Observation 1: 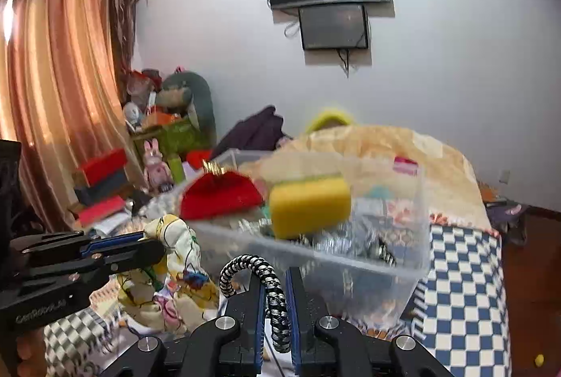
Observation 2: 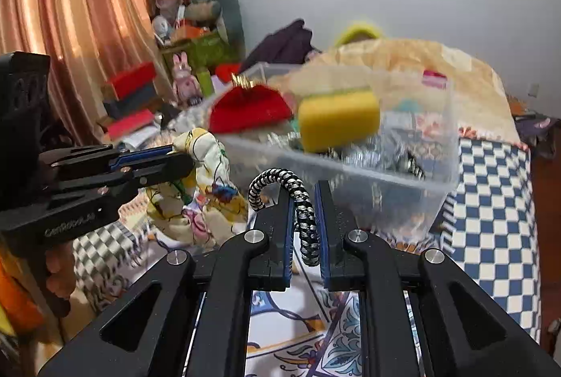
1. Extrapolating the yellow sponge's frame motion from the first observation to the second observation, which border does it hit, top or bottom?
Top.
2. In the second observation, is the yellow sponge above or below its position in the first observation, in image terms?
Above.
